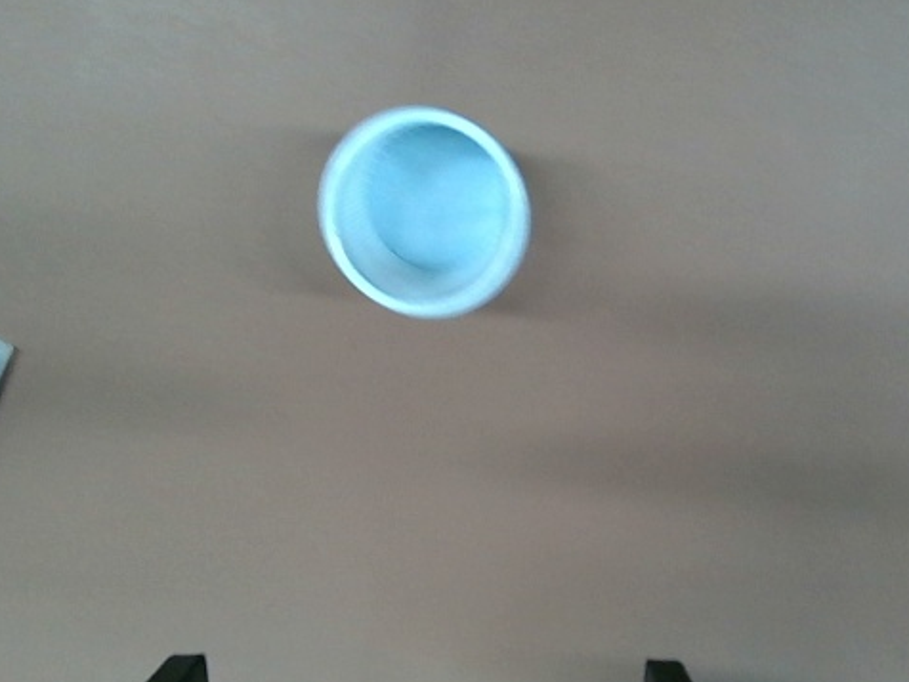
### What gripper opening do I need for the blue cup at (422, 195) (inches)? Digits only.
3.7

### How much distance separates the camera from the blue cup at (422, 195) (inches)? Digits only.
16.4

